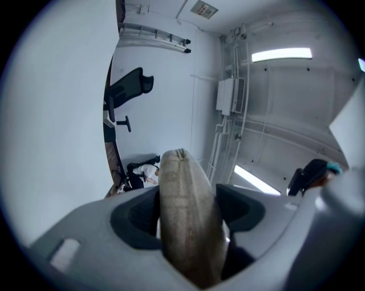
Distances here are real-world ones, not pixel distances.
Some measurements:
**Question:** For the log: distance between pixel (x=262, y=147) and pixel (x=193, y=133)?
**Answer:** ~1.87 m.

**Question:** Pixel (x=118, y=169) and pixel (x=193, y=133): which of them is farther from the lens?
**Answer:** Pixel (x=193, y=133).

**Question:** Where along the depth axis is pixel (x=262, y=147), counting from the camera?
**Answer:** ~1.76 m.

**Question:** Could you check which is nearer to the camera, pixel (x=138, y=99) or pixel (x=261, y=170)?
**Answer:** Pixel (x=138, y=99).

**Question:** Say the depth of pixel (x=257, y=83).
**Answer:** ~1.48 m.

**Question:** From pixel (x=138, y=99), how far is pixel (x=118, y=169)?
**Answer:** ~1.62 m.

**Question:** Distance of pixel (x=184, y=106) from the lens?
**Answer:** ~2.01 m.

